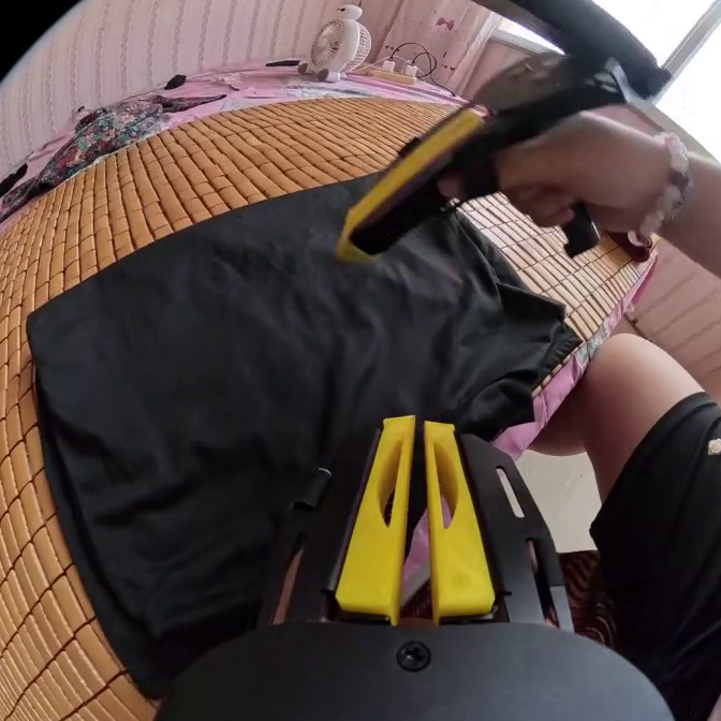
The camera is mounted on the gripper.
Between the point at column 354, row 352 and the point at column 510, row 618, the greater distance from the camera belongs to the point at column 354, row 352.
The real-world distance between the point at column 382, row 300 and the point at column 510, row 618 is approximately 24 centimetres.
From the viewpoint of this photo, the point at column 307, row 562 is 6 centimetres away.
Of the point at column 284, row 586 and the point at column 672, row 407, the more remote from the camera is the point at column 672, row 407.
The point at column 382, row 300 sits 26 centimetres from the camera.
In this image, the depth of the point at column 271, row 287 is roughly 25 centimetres.
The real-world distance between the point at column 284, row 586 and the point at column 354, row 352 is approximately 18 centimetres.
